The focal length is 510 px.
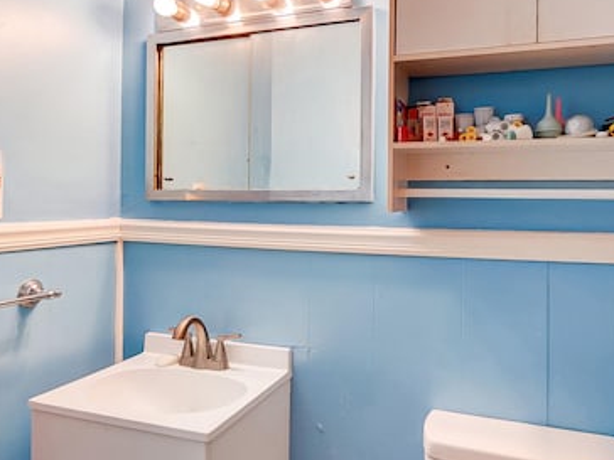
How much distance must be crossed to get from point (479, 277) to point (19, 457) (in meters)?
1.32

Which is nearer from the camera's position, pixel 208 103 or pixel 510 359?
pixel 510 359

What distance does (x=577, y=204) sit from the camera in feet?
4.10

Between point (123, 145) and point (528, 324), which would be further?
point (123, 145)

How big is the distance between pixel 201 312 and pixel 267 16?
940 millimetres

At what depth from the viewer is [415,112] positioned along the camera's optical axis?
1282 mm

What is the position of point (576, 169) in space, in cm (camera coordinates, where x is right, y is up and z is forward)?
(66, 15, 124)

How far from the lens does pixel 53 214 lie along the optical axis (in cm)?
151

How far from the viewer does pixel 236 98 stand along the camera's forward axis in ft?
5.17

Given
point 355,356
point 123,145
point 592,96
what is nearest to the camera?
point 592,96

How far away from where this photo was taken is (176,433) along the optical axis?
3.81 ft

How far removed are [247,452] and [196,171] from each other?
0.83m

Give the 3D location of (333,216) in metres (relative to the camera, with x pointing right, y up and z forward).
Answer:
(0.08, 0.04, 1.48)

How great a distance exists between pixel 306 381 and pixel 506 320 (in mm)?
591

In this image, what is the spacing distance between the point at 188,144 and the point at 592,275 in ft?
3.99

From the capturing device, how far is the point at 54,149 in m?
1.50

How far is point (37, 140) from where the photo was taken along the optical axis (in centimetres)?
144

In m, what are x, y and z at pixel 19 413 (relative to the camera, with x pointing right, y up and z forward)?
(-0.78, -0.49, 1.44)

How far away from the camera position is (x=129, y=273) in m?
1.75

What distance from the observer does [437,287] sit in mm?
1382

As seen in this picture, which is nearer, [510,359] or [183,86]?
[510,359]

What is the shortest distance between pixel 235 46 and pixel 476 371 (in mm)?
1167

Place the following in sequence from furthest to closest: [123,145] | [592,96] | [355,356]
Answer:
[123,145]
[355,356]
[592,96]
